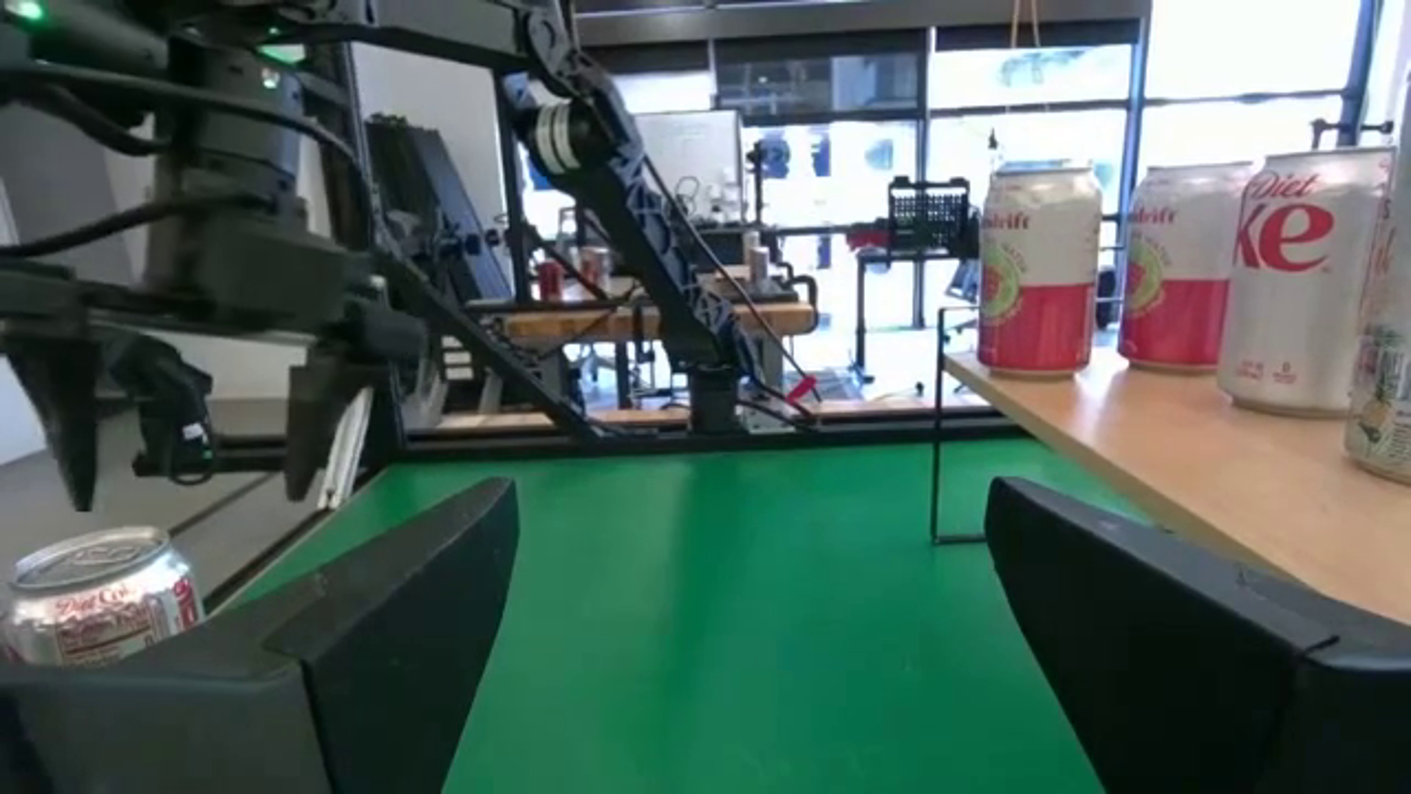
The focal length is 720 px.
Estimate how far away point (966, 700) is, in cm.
40.1
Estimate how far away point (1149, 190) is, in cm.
41.2
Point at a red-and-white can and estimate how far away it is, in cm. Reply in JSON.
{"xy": [1310, 210], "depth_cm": 32.1}
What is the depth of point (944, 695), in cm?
40.4
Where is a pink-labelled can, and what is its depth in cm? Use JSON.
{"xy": [1041, 221], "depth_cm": 41.2}
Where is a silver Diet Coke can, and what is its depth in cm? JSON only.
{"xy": [100, 587], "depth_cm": 30.3}
